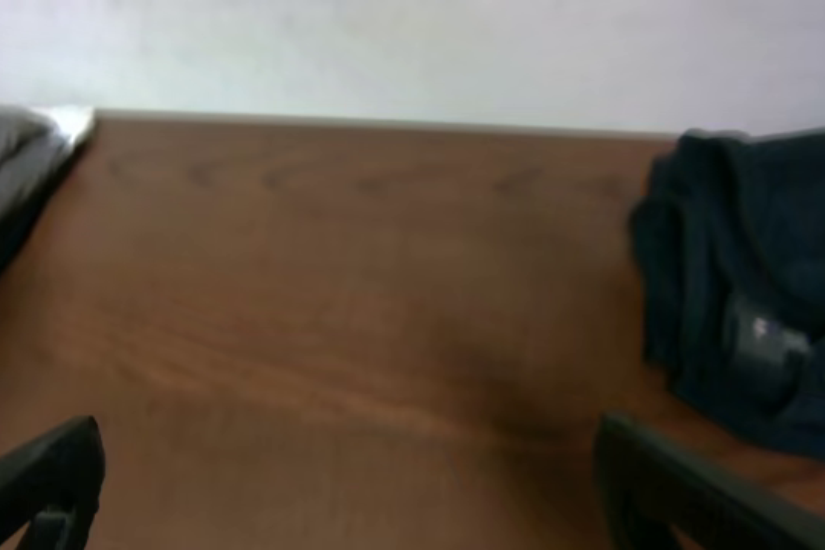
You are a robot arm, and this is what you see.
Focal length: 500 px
How far across, left or right, is the navy garment at (x=735, y=213) from the jaws? (Unit: centimeters) Number only. Use signs: + is right. -> +28.9
If the hand keeps moving straight where it points, how far until the fingertips are level with the navy garment at (x=735, y=213)? (Unit: centimeters) Number only. -> 27.9
